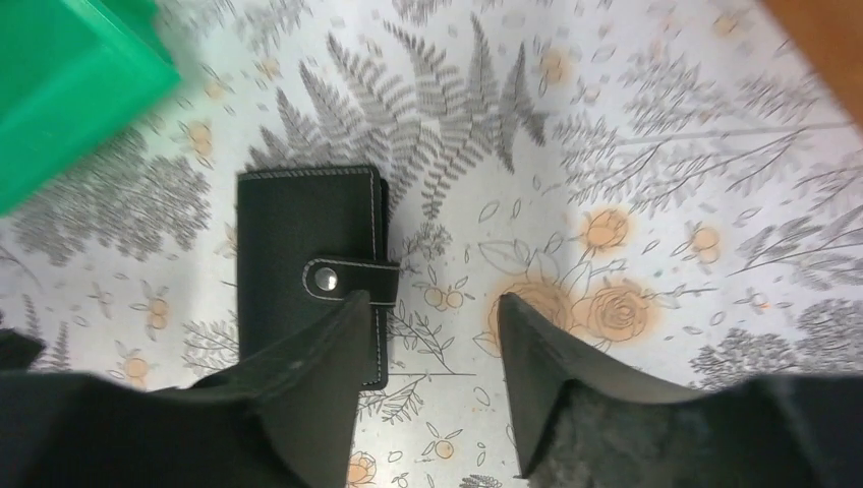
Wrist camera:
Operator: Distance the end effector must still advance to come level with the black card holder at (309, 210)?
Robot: 6.4 cm
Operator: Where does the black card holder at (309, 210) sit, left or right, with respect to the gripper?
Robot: left
